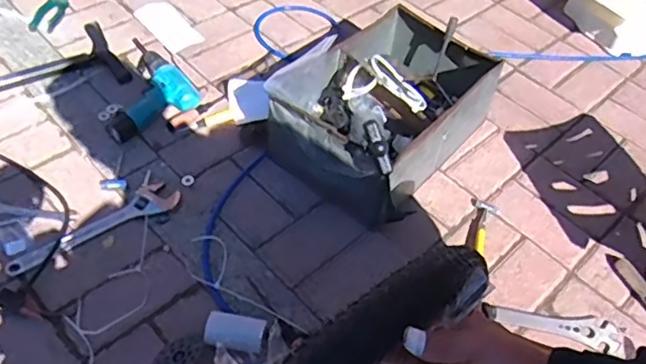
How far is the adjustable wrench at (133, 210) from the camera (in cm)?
100.5
